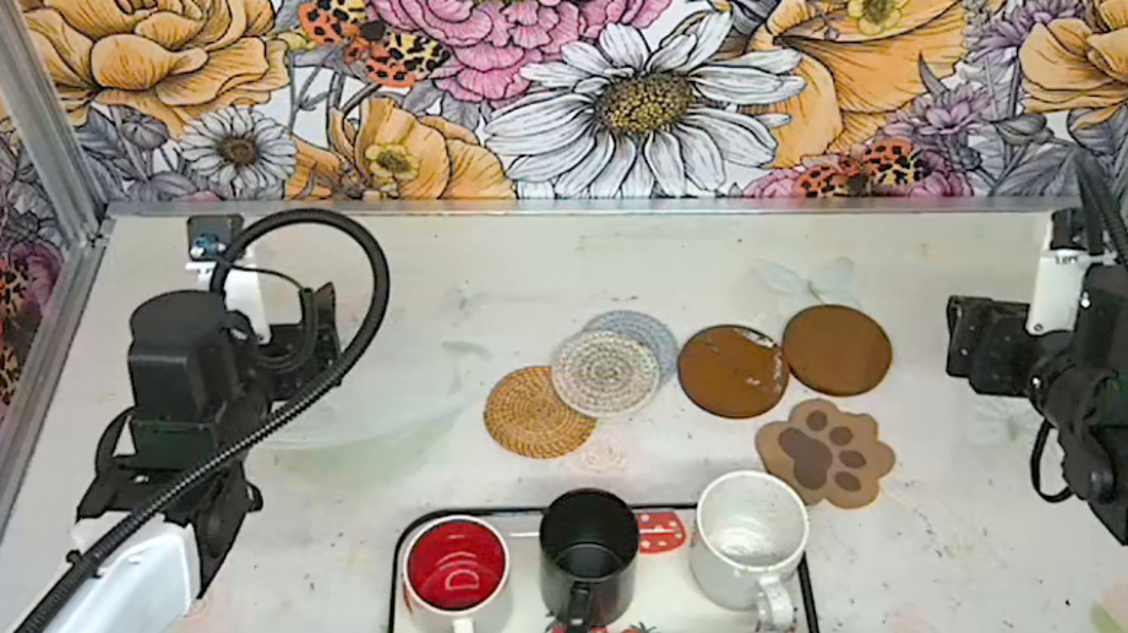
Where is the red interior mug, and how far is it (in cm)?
(457, 565), 93.2 cm
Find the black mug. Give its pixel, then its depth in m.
(589, 539), 0.921 m
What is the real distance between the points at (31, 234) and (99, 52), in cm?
21.2
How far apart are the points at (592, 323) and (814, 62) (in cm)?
35.7
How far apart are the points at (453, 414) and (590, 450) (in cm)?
13.9
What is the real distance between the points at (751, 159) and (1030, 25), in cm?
31.6
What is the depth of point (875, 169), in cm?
126.4
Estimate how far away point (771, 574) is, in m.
0.857
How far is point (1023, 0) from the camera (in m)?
1.091
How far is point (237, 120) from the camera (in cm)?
119.9
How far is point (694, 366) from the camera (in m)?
1.099
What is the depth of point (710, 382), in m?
1.099
